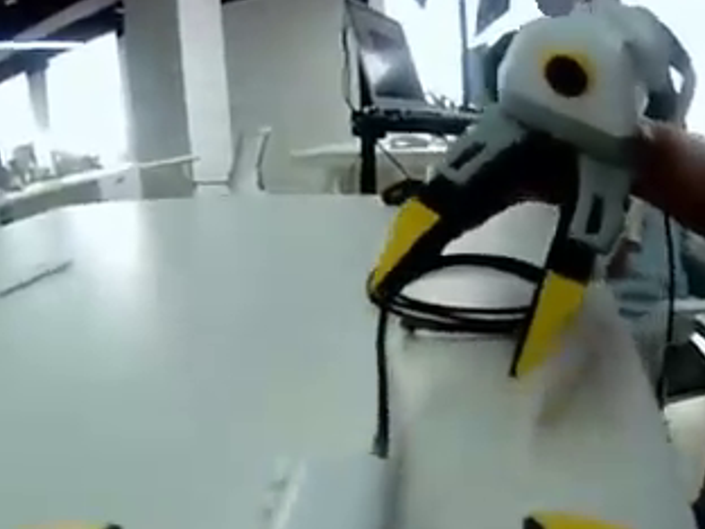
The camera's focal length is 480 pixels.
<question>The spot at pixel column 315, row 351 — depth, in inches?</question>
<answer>11.1 in</answer>
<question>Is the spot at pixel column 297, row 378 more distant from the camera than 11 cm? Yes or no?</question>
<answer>yes</answer>
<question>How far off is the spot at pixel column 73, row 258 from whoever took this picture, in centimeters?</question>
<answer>55.4 cm</answer>
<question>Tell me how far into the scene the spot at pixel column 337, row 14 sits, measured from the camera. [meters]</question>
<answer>4.638 m</answer>
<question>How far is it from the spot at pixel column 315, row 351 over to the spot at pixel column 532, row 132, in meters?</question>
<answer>0.181 m</answer>
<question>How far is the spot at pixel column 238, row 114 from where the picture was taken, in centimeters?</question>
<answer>518.2 cm</answer>
